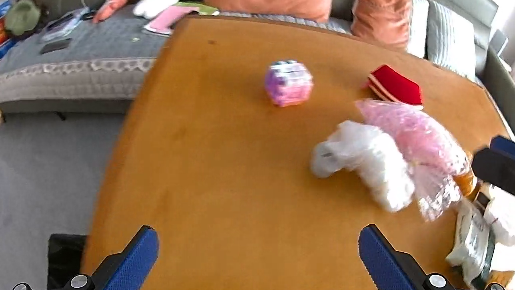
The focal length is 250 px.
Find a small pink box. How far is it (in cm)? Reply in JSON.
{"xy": [288, 83], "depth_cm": 25.6}
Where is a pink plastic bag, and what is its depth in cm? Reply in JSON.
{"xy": [415, 135], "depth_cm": 21.6}
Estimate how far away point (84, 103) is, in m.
0.81
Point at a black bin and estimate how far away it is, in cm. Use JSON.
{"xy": [65, 255], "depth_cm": 58.2}
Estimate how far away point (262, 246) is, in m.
0.20
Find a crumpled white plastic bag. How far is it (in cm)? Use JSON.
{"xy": [367, 163], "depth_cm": 20.1}
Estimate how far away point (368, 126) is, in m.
0.21
